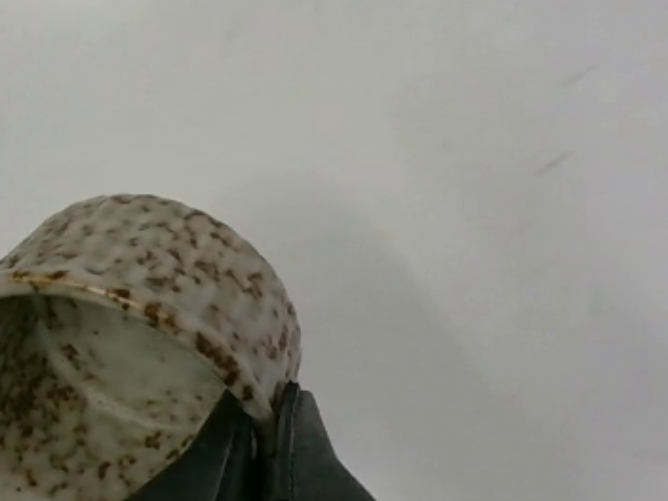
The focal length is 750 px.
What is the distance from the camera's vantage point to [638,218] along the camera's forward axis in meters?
0.318

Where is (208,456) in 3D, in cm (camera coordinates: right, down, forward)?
(-1.8, 2.9, 10.3)

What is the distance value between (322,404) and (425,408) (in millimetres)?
44

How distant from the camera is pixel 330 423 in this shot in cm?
30.1

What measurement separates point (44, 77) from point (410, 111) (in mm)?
131

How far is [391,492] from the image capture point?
1.028ft

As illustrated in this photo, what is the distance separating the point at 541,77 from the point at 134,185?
0.160 metres

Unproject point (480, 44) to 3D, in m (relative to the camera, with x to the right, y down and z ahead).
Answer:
(0.054, -0.076, 0.289)

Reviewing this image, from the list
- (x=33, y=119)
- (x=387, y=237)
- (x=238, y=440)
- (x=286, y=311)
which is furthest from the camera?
(x=387, y=237)

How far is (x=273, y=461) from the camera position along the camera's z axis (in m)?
0.101

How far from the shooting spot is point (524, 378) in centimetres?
31.9

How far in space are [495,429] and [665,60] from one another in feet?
0.538

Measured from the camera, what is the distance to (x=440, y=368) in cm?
30.8

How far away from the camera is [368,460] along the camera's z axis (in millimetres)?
308

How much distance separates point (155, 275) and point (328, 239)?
16.7 cm

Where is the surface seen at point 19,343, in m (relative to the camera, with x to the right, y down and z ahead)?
(-0.066, 0.020, 0.153)

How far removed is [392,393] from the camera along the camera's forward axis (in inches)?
12.02

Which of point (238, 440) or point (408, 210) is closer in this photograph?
point (238, 440)

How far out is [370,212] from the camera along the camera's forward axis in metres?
0.290

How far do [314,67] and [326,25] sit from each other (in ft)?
0.049

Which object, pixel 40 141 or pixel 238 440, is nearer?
pixel 238 440

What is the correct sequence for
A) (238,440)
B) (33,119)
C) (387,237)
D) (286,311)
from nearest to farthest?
(238,440)
(286,311)
(33,119)
(387,237)

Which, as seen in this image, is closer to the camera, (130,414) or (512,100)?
(130,414)
